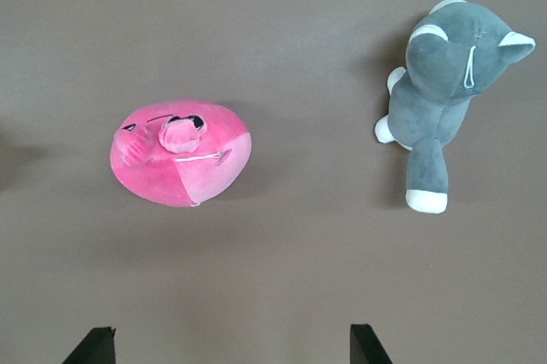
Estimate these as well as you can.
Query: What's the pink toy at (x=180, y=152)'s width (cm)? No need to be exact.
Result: 18 centimetres
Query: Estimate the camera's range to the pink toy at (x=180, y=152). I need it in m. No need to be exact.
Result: 0.45 metres
